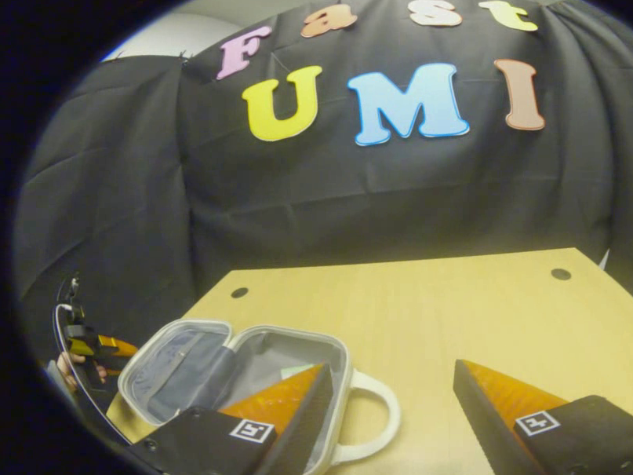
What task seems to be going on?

Grippers seem to be handling a small open case on a table, perhaps to pack, unpack or close it.

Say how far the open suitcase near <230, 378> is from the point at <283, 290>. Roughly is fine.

In the real scene, the open suitcase near <230, 378> and the point at <283, 290> are separated by 13 inches, point to point.

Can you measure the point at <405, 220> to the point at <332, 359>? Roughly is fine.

The distance separating the point at <405, 220> and the point at <332, 359> is roughly 21 inches.

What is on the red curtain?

The curtain is black; it has colorful letters on it.

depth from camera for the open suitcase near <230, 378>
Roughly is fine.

The photo places the open suitcase near <230, 378> at a depth of 13 inches.

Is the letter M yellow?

No, the letter M is blue.

